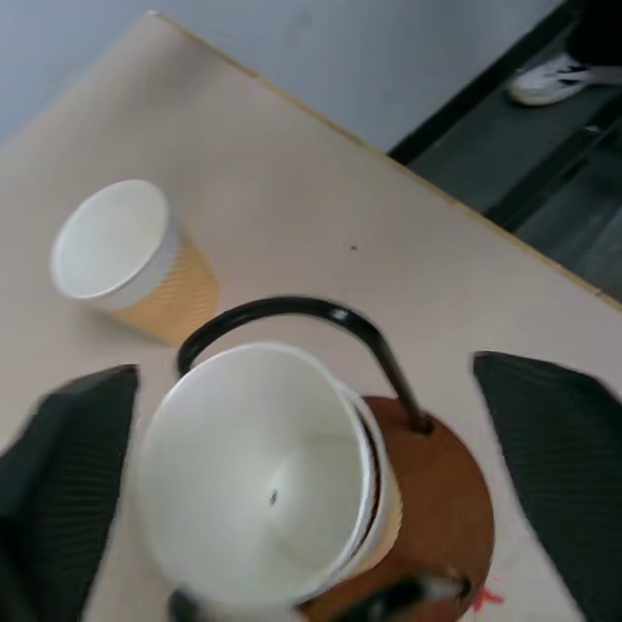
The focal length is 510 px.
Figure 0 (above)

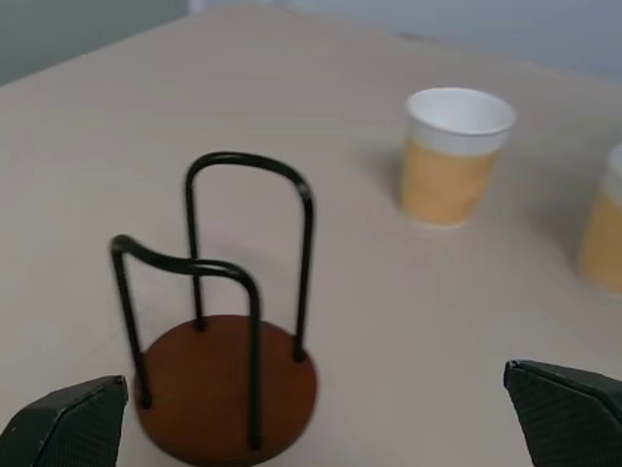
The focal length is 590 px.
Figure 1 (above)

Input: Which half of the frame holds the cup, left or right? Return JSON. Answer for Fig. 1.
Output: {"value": "right"}
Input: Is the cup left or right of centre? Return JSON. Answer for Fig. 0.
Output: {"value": "left"}
